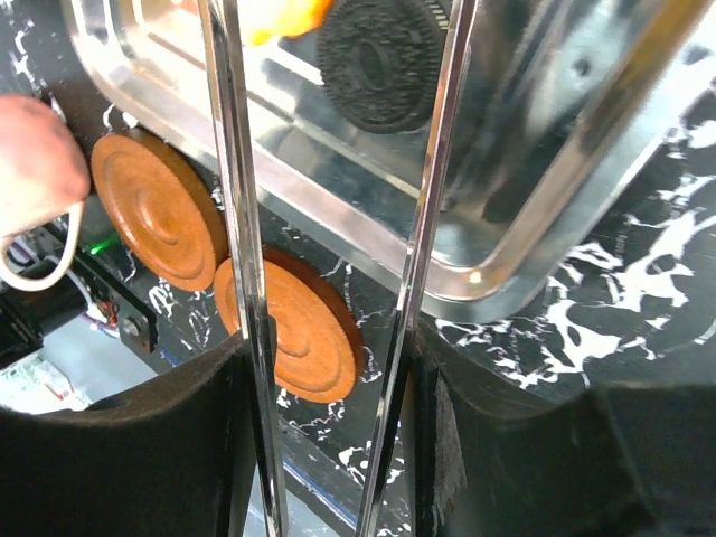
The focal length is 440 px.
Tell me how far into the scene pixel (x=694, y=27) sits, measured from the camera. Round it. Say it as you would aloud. ten centimetres
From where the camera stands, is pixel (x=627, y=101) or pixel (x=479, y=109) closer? pixel (x=627, y=101)
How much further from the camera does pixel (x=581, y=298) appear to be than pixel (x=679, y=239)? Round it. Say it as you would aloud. three centimetres
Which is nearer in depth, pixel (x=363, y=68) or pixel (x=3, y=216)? pixel (x=363, y=68)
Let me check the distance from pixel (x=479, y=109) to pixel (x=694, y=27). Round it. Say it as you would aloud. six centimetres
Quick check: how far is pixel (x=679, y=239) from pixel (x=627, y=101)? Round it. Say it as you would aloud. five centimetres
